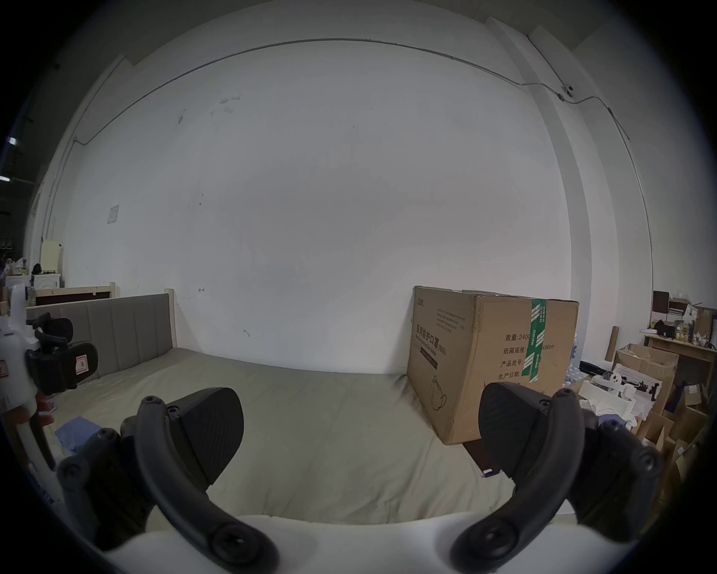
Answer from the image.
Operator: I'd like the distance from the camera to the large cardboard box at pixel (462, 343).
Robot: 56.5 centimeters.
